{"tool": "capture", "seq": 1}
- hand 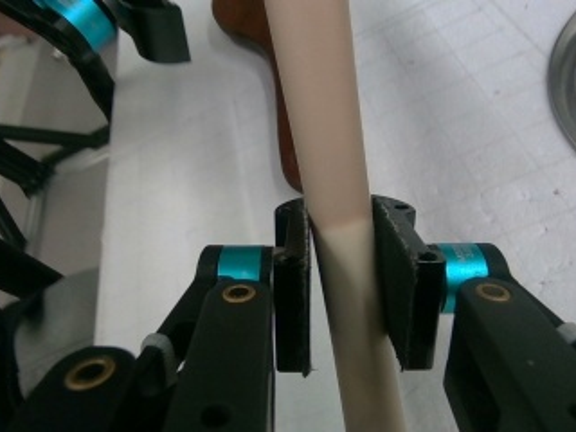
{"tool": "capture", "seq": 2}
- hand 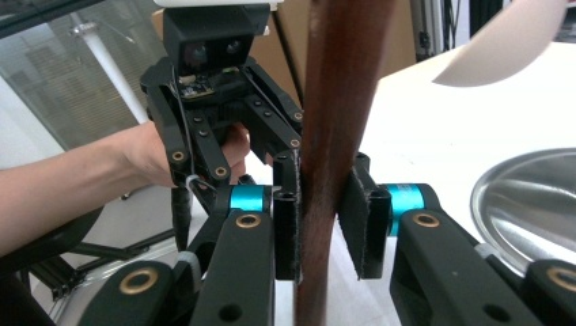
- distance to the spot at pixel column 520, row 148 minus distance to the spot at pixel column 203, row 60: 10.1 cm.
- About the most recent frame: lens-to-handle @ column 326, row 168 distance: 8.6 cm.
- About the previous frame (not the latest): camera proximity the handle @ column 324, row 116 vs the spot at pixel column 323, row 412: The handle @ column 324, row 116.
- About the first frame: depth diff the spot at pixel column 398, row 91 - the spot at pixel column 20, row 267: -21.5 cm.
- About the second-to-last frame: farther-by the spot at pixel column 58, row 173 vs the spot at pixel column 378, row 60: 128.7 cm.
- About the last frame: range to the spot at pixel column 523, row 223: 20.1 cm.
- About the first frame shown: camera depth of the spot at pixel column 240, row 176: 21.1 cm.
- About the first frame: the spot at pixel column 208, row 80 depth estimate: 26.5 cm.
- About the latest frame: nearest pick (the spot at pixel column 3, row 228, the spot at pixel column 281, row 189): The spot at pixel column 281, row 189.
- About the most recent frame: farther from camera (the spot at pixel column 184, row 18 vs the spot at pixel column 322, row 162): The spot at pixel column 184, row 18.
